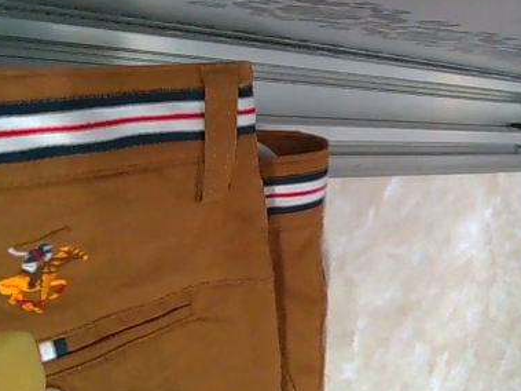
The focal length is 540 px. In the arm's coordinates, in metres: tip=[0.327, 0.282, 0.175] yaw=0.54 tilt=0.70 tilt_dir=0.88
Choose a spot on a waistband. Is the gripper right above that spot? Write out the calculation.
Waistband: at (40, 125)
Spot straight below the gripper: (82, 194)
Offset right in the picture: about -0.012 m
Offset up in the picture: about 0.026 m
Picture right, in the arm's axes = (cos(yaw), sin(yaw)) = (cos(0.54), sin(0.54)) = (0.858, 0.514)
Picture up, in the arm's axes = (-sin(yaw), cos(yaw)) = (-0.514, 0.858)
Move = offset right * picture right + offset up * picture up = -0.012 * (0.858, 0.514) + 0.026 * (-0.514, 0.858) = (-0.024, 0.016) m
Target = tip + move = (0.327, 0.282) + (-0.024, 0.016) = (0.303, 0.298) m
Length of the move = sqrt((-0.024)^2 + 0.016^2) = 0.029 m
Lined up (within 0.02 m)? 0.029 >= 0.02, so no
